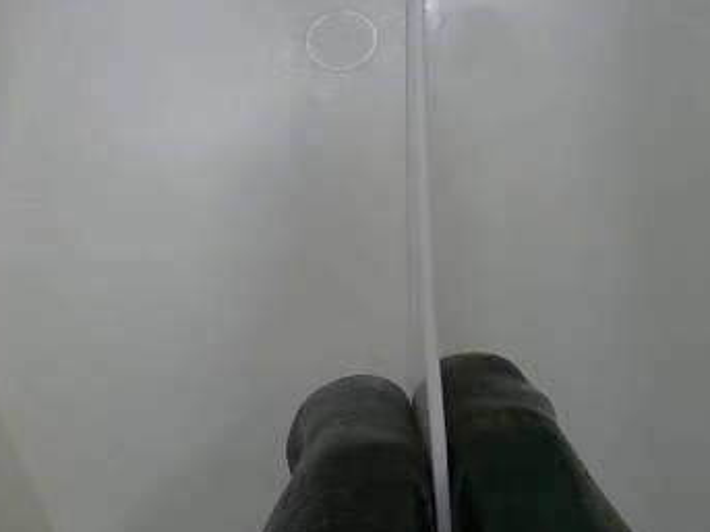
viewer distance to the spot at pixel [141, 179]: 0.14 m
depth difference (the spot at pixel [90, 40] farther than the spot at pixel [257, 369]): 0.03 m
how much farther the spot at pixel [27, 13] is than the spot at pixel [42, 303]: 0.03 m
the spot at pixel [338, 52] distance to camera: 0.15 m
